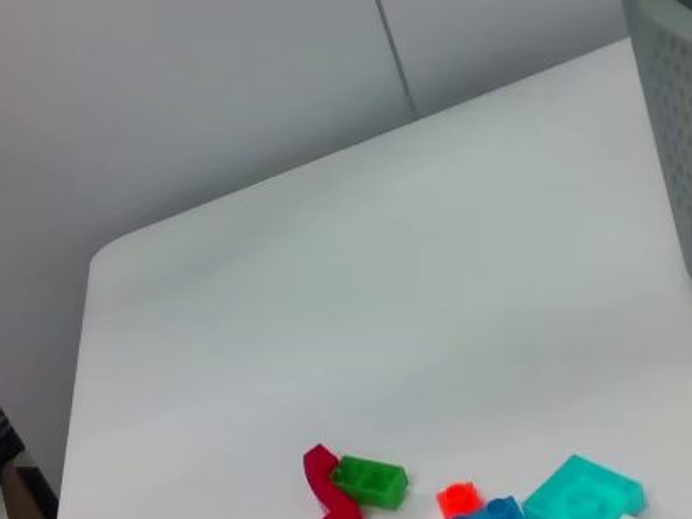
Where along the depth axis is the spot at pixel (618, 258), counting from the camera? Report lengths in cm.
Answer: 52.2 cm
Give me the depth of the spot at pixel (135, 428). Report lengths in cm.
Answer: 53.8 cm
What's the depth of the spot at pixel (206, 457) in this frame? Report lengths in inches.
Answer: 19.5 in
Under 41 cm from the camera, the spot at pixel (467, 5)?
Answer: no
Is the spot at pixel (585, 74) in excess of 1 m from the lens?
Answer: no
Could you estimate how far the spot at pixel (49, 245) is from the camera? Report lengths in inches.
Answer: 30.7 in
